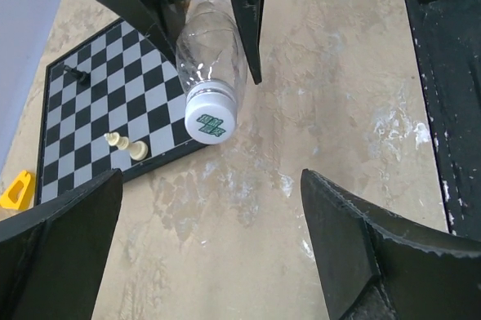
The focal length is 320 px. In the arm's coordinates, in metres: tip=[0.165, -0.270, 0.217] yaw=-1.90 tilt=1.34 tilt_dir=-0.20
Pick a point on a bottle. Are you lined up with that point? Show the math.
Bottle: at (211, 62)
Where the gripper would land, going straight down: (319, 234)
Offset right in the image ≈ -0.010 m
Offset up in the image ≈ 0.081 m
Image right, in the arm's axes = (cos(yaw), sin(yaw)) = (cos(-1.90), sin(-1.90)) = (-0.323, -0.946)
Image up, in the arm's axes = (-sin(yaw), cos(yaw)) = (0.946, -0.323)
Move = offset right × image right + offset up × image up = -0.010 × (-0.323, -0.946) + 0.081 × (0.946, -0.323) = (0.080, -0.017) m
New position = tip + move = (0.165, -0.270) + (0.080, -0.017) = (0.245, -0.287) m
Length of the move = √(0.080² + (-0.017)²) = 0.082 m
Lined up (within 0.02 m)? 0.082 ≥ 0.02, so no
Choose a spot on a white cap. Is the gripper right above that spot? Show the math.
White cap: at (211, 112)
Where the gripper would land, going straight down: (319, 234)
Offset right in the image ≈ -0.006 m
Offset up in the image ≈ 0.041 m
Image right, in the arm's axes = (cos(yaw), sin(yaw)) = (cos(-1.90), sin(-1.90)) = (-0.323, -0.946)
Image up, in the arm's axes = (-sin(yaw), cos(yaw)) = (0.946, -0.323)
Move = offset right × image right + offset up × image up = -0.006 × (-0.323, -0.946) + 0.041 × (0.946, -0.323) = (0.041, -0.008) m
New position = tip + move = (0.165, -0.270) + (0.041, -0.008) = (0.206, -0.278) m
Length of the move = √(0.041² + (-0.008)²) = 0.042 m
Lined up (within 0.02 m)? 0.042 ≥ 0.02, so no
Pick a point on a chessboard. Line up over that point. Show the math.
Chessboard: at (131, 95)
Where the gripper would land, going straight down: (319, 234)
Offset right in the image ≈ -0.246 m
Offset up in the image ≈ 0.214 m
Image right, in the arm's axes = (cos(yaw), sin(yaw)) = (cos(-1.90), sin(-1.90)) = (-0.323, -0.946)
Image up, in the arm's axes = (-sin(yaw), cos(yaw)) = (0.946, -0.323)
Move = offset right × image right + offset up × image up = -0.246 × (-0.323, -0.946) + 0.214 × (0.946, -0.323) = (0.282, 0.164) m
New position = tip + move = (0.165, -0.270) + (0.282, 0.164) = (0.447, -0.106) m
Length of the move = √(0.282² + 0.164²) = 0.326 m
Already lined up (within 0.02 m)? 0.326 ≥ 0.02, so no
